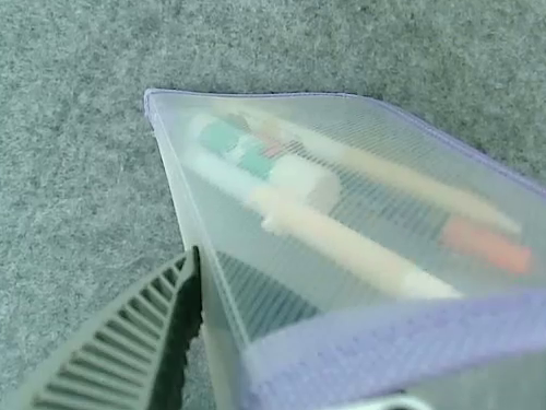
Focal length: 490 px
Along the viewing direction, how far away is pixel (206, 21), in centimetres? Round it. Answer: Around 23 cm.
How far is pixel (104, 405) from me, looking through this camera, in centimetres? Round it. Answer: About 8 cm.
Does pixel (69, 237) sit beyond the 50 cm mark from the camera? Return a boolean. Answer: False
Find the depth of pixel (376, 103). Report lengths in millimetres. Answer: Approximately 251 mm.
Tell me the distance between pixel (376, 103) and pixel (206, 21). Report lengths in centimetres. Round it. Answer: It comes to 9 cm.
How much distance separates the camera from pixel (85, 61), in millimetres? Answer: About 215 mm.
